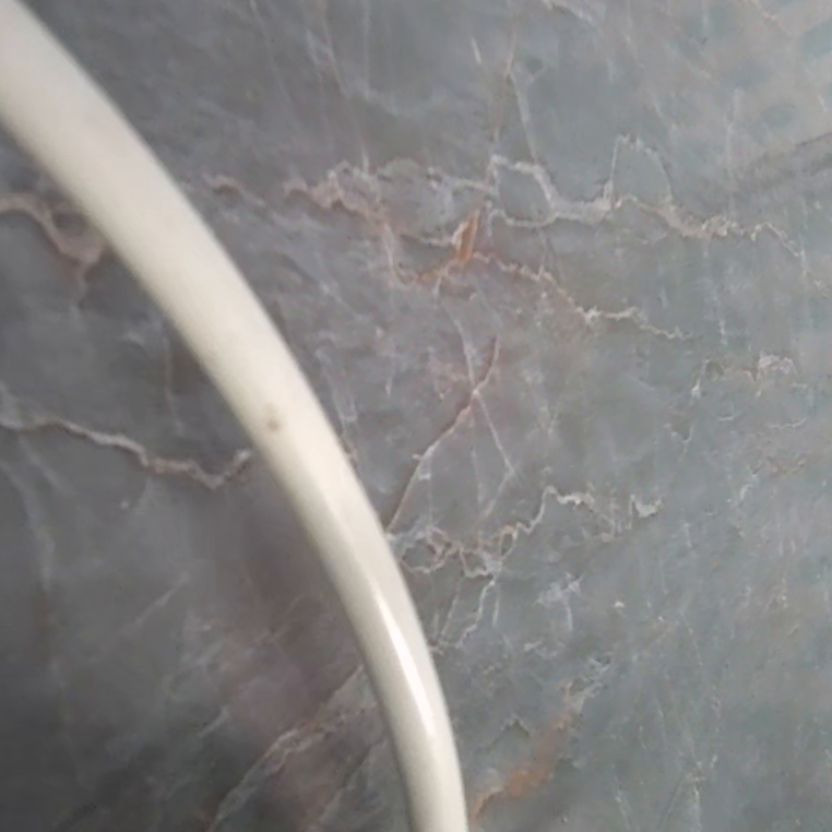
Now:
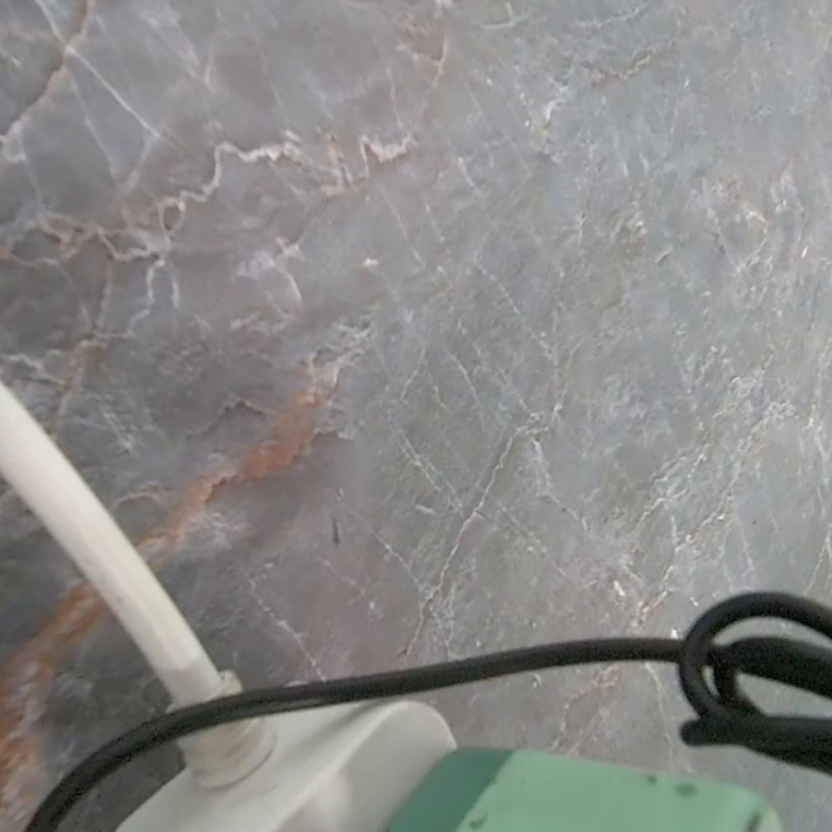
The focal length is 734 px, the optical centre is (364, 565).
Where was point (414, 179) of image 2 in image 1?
[656, 537]
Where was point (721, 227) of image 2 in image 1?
[831, 609]
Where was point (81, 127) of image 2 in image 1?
[468, 457]
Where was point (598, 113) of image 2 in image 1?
[771, 499]
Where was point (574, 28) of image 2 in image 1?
[766, 428]
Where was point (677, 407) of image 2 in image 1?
[787, 771]
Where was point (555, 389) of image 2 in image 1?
[714, 741]
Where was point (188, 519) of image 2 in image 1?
hidden
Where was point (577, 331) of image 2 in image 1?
[734, 689]
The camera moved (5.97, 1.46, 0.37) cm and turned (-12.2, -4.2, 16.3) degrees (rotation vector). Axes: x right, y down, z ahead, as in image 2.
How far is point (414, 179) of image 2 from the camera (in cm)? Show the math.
Match in image 1: (656, 537)
Lens distortion: small, but non-square pixels can throw off triangulation
Depth by eye ≈ 15.4 cm
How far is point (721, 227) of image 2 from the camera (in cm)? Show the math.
Match in image 1: (831, 609)
Lens distortion: small, but non-square pixels can throw off triangulation
Depth by eye ≈ 24.0 cm
